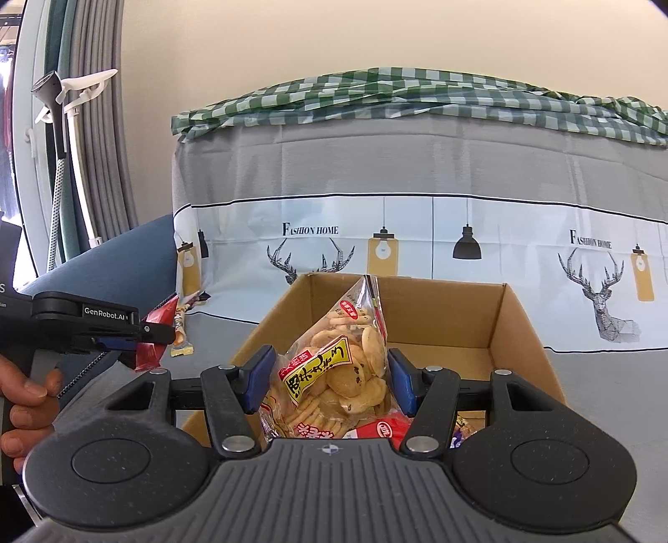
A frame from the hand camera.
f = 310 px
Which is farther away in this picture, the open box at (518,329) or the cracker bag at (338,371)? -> open box
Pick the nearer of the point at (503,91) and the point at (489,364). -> point at (489,364)
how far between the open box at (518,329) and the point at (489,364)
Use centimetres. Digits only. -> 9.0
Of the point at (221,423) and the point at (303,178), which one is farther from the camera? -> point at (303,178)
